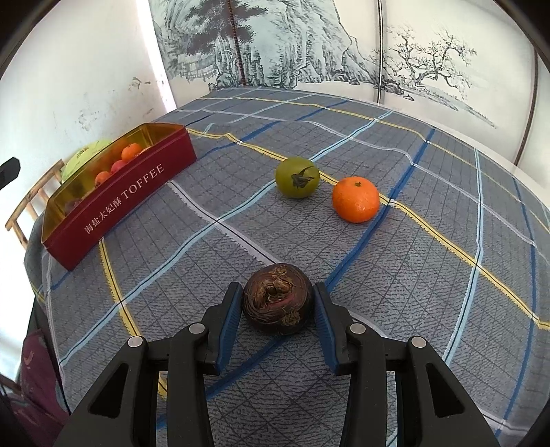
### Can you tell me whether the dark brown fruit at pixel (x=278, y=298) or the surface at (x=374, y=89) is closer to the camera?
The dark brown fruit at pixel (x=278, y=298).

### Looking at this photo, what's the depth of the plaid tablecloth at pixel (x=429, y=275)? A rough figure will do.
12 centimeters.

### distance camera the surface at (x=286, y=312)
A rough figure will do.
10 centimeters.

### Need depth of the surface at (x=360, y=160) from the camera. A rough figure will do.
22 centimeters.

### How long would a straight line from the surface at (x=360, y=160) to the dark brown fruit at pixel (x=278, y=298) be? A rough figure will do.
19 centimeters.

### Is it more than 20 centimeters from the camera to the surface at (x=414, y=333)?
No.

